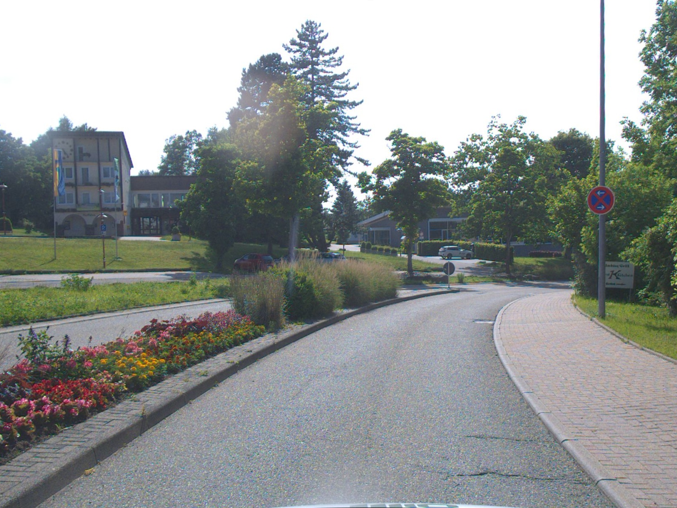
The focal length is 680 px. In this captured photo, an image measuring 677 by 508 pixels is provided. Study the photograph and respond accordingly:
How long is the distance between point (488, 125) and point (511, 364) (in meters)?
70.2

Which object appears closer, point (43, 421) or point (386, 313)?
point (43, 421)

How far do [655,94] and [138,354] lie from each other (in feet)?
35.1

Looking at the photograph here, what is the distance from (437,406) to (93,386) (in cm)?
336

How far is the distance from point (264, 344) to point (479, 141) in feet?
214

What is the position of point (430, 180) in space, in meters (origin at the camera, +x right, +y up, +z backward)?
(5.87, 4.53, -43.57)

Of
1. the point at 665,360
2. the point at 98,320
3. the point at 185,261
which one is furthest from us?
the point at 185,261

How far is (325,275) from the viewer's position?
55.0 feet

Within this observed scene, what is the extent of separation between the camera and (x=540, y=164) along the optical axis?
69694 mm

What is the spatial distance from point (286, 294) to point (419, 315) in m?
4.77

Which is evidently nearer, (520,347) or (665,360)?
(665,360)

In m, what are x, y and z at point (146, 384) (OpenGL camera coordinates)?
(-1.97, -1.27, -7.09)

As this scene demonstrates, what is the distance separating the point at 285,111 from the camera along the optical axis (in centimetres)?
2919

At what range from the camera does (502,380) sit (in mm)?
8481

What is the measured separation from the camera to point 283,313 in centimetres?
1320

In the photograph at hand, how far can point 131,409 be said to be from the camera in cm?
636

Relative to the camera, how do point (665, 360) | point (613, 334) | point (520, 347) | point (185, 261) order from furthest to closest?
1. point (185, 261)
2. point (613, 334)
3. point (520, 347)
4. point (665, 360)

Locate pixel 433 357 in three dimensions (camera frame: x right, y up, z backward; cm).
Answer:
(144, -150, -1036)

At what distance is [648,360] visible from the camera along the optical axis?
9.09m

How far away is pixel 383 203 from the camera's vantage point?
141ft

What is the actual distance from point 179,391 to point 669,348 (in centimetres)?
691

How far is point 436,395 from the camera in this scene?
24.6 ft

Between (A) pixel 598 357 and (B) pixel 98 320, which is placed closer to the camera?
(A) pixel 598 357
